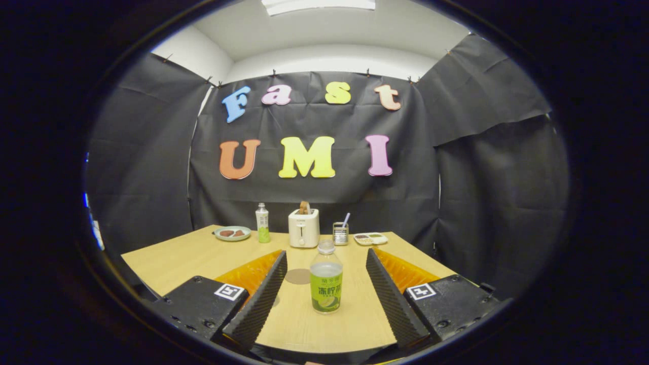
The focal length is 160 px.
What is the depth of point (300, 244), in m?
0.60
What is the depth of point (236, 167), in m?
0.89
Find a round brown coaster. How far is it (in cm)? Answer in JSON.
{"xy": [297, 276], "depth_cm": 38.1}
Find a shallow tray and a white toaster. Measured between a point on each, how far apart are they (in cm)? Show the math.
Shallow tray: pixel (370, 238), depth ≈ 69.0 cm
White toaster: pixel (304, 228), depth ≈ 61.2 cm
Gap across the image ≈ 29.7 cm
Depth gap = 69.0 − 61.2 = 7.8 cm
Straight-line distance = √(gap across the image² + depth gap²) = √(29.7² + 7.8²) = 30.7 cm
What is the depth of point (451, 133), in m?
0.75
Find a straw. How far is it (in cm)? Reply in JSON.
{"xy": [346, 220], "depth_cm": 73.1}
